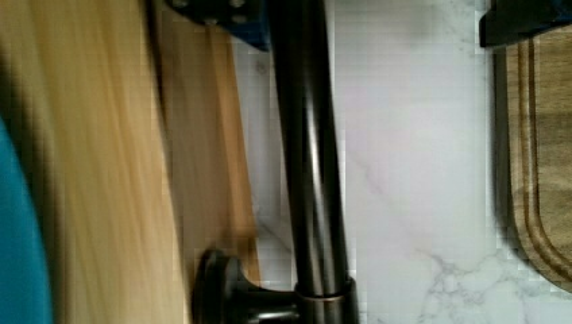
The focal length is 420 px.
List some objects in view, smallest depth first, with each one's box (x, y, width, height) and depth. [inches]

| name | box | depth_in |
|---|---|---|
| teal plastic object | [0, 119, 53, 205] | 4.1 |
| black metal faucet | [170, 0, 189, 324] | 6.3 |
| wooden cutting board | [506, 27, 66, 265] | 8.6 |

